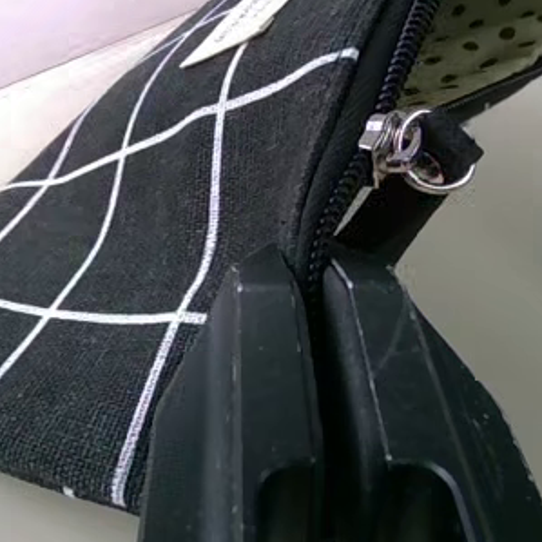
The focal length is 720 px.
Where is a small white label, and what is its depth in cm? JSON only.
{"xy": [249, 19], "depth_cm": 15.0}
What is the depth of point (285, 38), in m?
0.130
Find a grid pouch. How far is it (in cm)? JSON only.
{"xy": [325, 80], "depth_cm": 10.9}
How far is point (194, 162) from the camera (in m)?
0.135
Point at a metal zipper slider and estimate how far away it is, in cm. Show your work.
Pixel: (394, 135)
Opposite edges: (416, 107), (416, 189)
Apparent size = 189 - 107 = 82 px
Real size: about 1.1 cm
Distance from the camera = focal length * real size / apparent size = 720 * 1.1 / 82 = 9.7 cm
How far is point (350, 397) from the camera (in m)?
0.066
